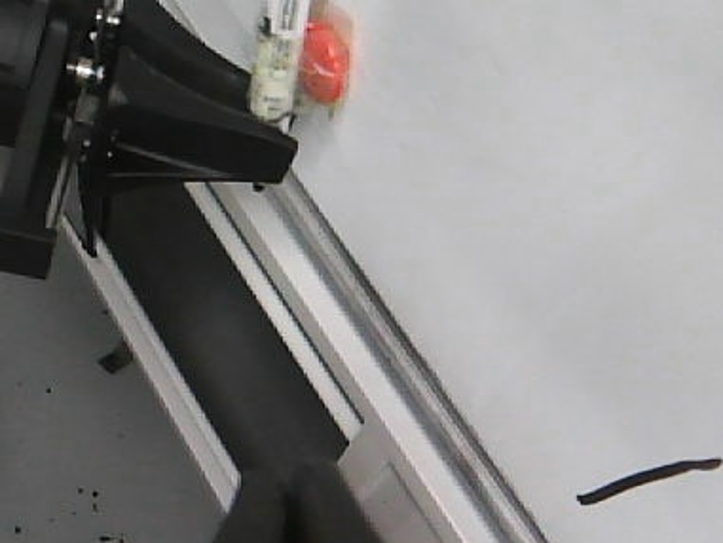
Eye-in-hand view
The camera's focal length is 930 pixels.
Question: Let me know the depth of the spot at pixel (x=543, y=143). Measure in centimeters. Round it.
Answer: 24

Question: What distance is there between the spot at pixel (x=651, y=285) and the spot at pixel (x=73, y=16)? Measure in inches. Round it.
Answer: 7

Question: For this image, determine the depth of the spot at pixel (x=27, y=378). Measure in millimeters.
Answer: 1211

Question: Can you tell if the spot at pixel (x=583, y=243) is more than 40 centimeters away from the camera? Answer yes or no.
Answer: no

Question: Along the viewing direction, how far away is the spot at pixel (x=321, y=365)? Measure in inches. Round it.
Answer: 18

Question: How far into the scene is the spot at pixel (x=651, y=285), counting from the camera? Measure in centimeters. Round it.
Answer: 23

